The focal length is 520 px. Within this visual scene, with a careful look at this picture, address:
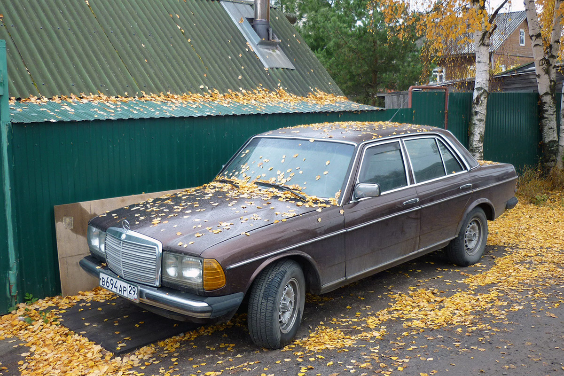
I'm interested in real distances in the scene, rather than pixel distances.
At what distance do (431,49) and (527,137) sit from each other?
3825 millimetres

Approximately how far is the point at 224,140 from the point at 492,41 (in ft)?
84.0

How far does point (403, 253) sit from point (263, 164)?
5.93 ft

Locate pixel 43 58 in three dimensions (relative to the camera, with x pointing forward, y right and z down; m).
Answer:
(7.94, -3.67, -2.00)

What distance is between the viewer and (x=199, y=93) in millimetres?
9211

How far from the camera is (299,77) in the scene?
11.3 metres

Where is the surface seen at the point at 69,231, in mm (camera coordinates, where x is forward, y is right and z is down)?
(5902, -2426, 497)

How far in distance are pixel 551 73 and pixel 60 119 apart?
36.5ft

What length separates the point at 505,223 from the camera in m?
9.05

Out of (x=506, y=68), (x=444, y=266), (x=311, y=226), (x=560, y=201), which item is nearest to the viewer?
(x=311, y=226)

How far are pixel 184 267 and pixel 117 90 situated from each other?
507 cm

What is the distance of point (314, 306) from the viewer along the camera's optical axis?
5.44m

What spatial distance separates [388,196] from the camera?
5.42 m

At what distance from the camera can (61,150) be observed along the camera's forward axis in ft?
19.4

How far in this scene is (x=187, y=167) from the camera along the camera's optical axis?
722cm

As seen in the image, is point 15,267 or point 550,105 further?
point 550,105

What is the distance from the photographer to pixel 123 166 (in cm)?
652

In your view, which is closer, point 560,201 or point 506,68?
point 560,201

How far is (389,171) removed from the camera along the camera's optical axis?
219 inches

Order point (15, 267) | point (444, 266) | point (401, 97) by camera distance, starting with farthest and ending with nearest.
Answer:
point (401, 97) > point (444, 266) > point (15, 267)

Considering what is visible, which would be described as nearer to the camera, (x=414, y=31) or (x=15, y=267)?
(x=15, y=267)

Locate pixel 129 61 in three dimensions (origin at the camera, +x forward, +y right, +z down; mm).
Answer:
(8977, -2660, -2194)

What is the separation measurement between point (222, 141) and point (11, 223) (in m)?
3.07
